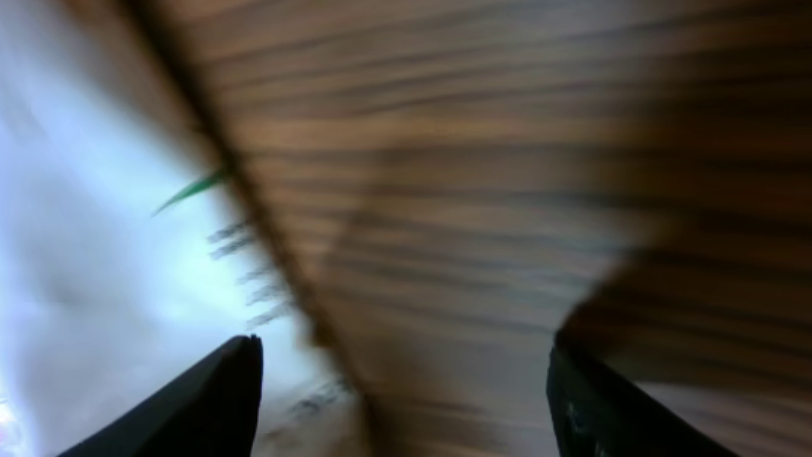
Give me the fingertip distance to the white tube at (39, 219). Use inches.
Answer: 4.0
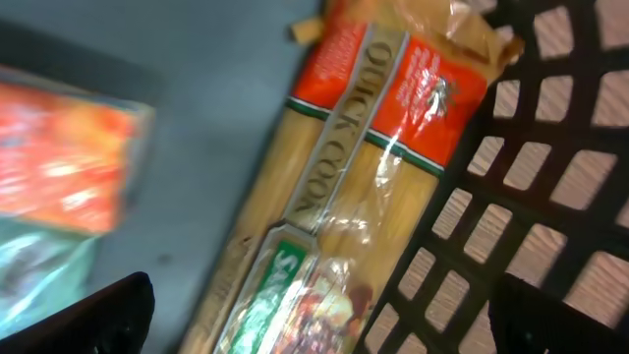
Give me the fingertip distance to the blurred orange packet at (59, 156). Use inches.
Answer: 4.2
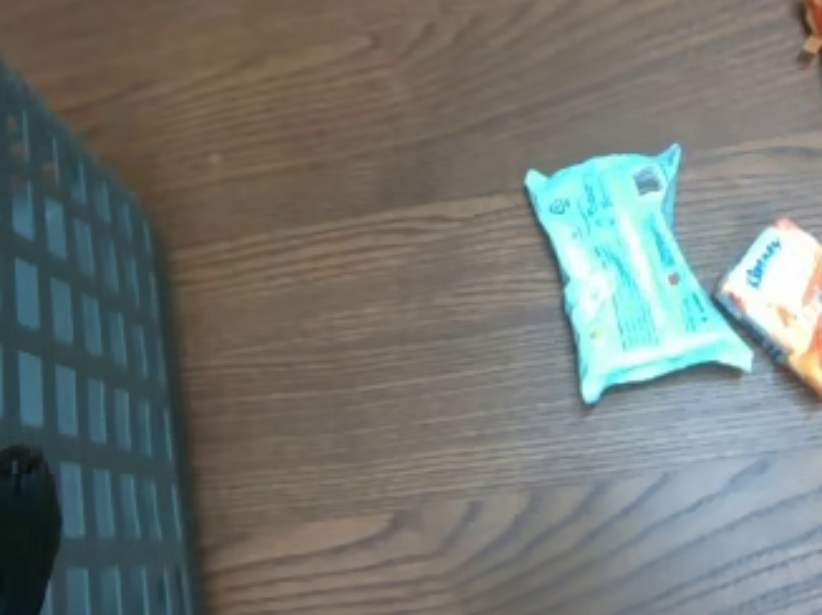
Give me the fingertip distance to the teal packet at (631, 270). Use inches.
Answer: 12.6
